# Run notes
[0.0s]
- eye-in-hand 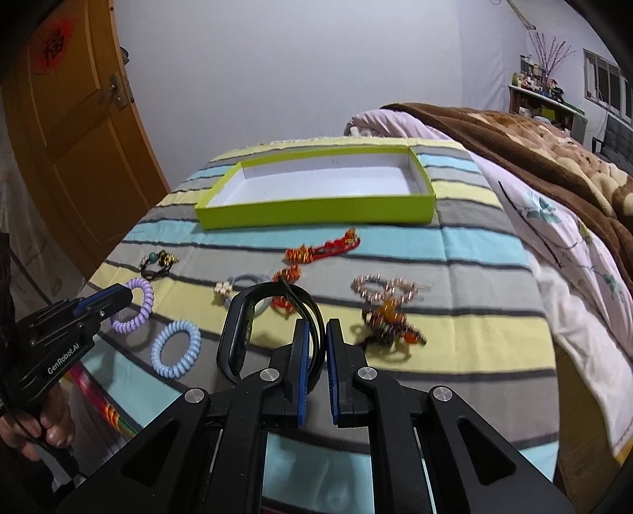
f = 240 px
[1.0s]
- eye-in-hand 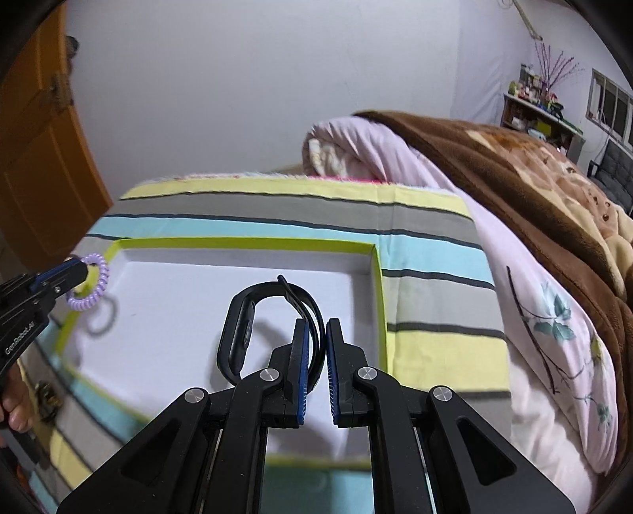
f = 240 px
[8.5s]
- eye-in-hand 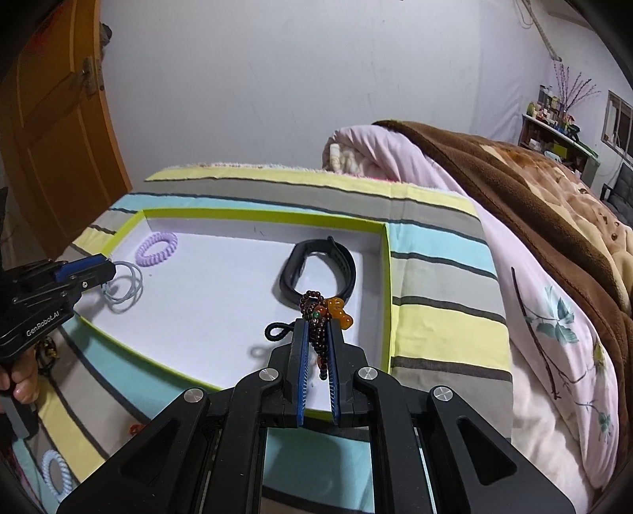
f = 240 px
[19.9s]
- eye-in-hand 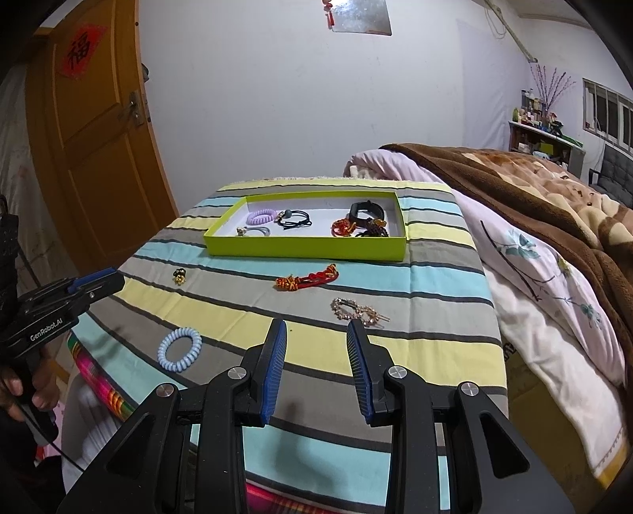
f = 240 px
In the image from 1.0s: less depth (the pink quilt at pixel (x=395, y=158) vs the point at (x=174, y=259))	the point at (x=174, y=259)
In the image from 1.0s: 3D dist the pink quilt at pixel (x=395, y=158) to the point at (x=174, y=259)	393 mm
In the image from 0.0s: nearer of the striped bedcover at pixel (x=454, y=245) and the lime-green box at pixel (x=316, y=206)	the striped bedcover
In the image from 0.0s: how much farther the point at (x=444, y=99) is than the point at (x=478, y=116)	678 mm
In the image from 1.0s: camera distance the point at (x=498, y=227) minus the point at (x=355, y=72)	-657 mm
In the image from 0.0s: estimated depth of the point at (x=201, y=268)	246 mm
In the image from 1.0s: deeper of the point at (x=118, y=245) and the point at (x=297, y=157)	the point at (x=297, y=157)
